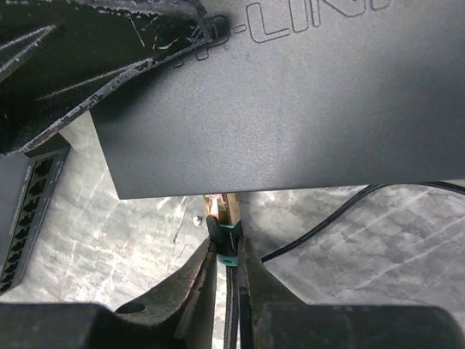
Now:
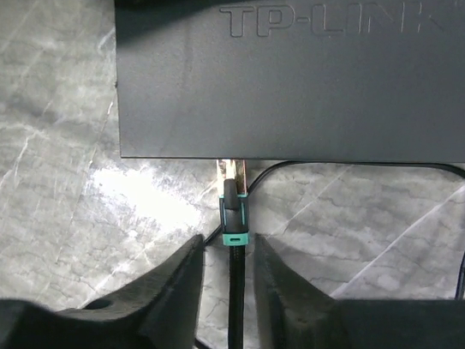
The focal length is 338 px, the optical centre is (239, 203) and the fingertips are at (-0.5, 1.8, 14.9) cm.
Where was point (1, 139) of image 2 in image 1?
[99, 257]
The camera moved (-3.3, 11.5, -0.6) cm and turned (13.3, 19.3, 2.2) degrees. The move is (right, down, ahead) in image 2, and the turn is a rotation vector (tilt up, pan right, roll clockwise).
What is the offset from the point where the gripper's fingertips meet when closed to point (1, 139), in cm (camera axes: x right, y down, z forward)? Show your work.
Same point in image 1: (99, 257)
Lens distortion: small
Without the rotation = (99, 257) rotated by (-13.3, -19.3, -2.2) degrees = (-79, 379)
Disparity in y = 379 - 139 = 240 px
Pixels from centre = 379 - 203 = 176 px
Depth = (focal length * move down - pixels from centre * move ahead) / disparity = (338 * 11.5 - 176 * (-0.6)) / 240 = (3887 - (-105.6)) / 240 = 3992.6 / 240 = 16.6 cm
Right of the camera = (x - centre x) * depth / focal length = (1 - 239) * 16.6 / 338 = -11.7 cm
Down from the camera = (y - centre y) * depth / focal length = (139 - 203) * 16.6 / 338 = -3.1 cm
From the fingertips = (right, down, depth) - fingertips = (-11.7, -3.1, 16.6) - (-0.5, 1.8, 14.9) = (-11.2, -4.9, 1.7) cm
Between the fingers? no
